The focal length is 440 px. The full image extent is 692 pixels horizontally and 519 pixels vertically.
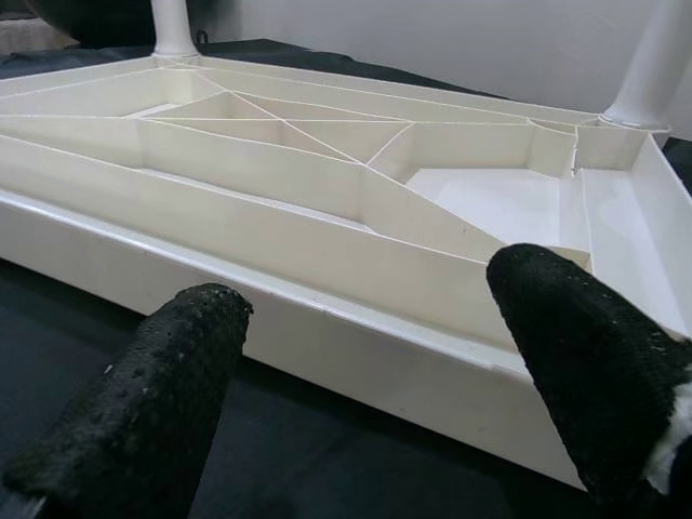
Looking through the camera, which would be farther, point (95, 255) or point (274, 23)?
point (274, 23)

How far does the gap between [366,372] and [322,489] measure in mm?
39

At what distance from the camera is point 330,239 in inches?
5.75

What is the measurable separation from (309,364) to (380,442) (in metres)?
0.04

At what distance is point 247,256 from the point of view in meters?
0.17

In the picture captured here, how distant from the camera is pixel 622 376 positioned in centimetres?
6.3

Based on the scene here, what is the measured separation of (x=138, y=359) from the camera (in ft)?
0.21

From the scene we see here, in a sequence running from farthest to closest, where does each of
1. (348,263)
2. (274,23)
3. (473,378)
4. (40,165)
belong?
(274,23), (40,165), (348,263), (473,378)

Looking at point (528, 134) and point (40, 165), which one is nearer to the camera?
point (40, 165)

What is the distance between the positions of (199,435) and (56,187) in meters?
0.17

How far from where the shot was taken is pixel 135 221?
179mm

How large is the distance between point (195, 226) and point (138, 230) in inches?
1.13

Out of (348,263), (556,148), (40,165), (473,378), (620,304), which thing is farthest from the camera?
(556,148)

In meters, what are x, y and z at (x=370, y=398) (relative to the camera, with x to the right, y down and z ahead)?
(0.008, 0.046, 0.142)

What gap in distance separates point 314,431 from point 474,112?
0.898 ft

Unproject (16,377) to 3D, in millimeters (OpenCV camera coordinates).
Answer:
(-122, 45, 161)

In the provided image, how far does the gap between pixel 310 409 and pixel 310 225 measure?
0.217 feet

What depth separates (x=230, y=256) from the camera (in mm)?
170

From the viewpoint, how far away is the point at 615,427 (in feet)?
0.21

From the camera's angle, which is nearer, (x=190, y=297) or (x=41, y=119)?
(x=190, y=297)

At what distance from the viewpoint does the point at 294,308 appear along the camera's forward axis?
0.13 metres

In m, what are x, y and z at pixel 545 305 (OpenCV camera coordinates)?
(0.037, 0.009, 0.081)

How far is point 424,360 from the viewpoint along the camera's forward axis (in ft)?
0.40
